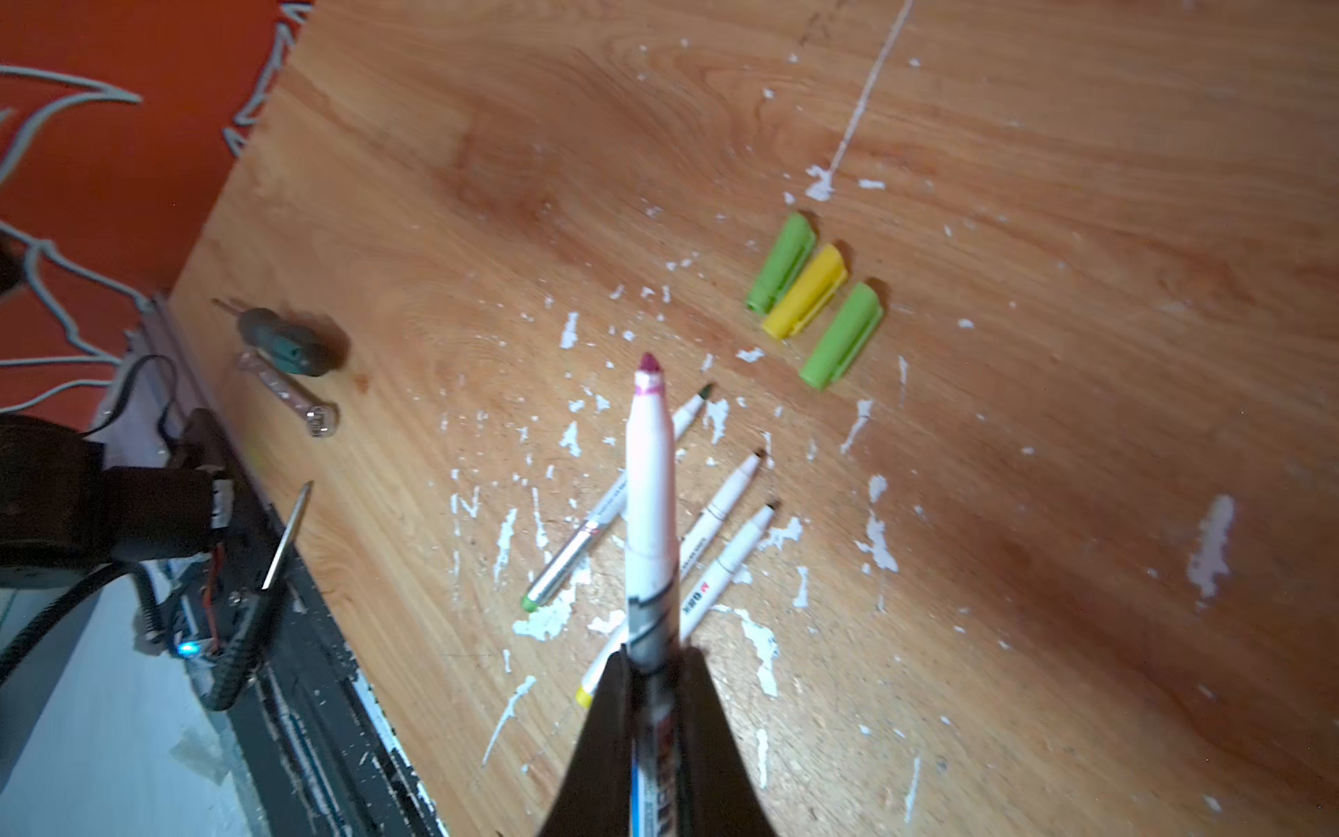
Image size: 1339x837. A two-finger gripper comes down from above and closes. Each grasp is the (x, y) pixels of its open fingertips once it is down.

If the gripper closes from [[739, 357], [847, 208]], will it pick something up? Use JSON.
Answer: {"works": true}

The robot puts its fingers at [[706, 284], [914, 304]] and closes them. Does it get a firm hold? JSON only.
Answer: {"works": false, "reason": "slips"}

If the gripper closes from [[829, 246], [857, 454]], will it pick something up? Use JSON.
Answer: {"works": false, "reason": "slips"}

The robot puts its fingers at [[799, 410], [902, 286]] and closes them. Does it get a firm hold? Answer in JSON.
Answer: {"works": true}

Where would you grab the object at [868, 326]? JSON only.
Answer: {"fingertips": [[800, 418], [885, 265]]}

